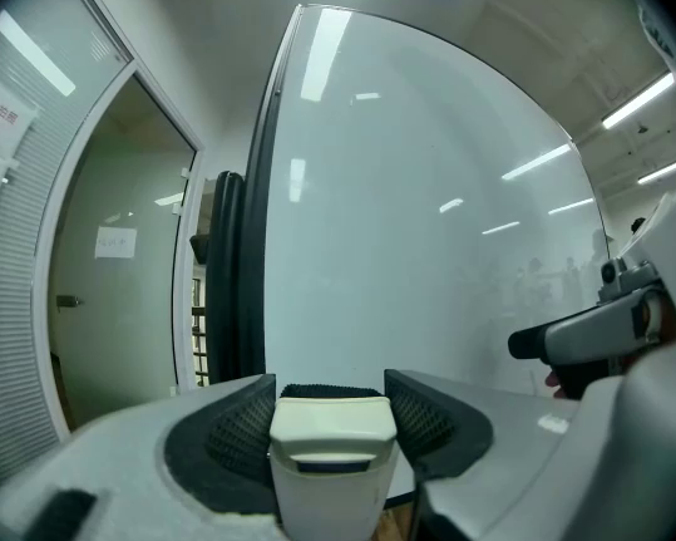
Find the distance between the point at [385, 305] and the camera. Roughly is fine.
0.15 metres

what's the real distance the point at [252, 305] to the point at [178, 273]
Roughly is fine.
1.47 metres

From this vantage point, how far off is the point at [178, 273]? Roughly is fine.
1.11 metres

What's the camera depth reading for the point at [226, 284]? Roughly is fine.
0.12 metres

Give the depth of the point at [252, 305] relative to the camera. Roughly is fine.
0.12 metres

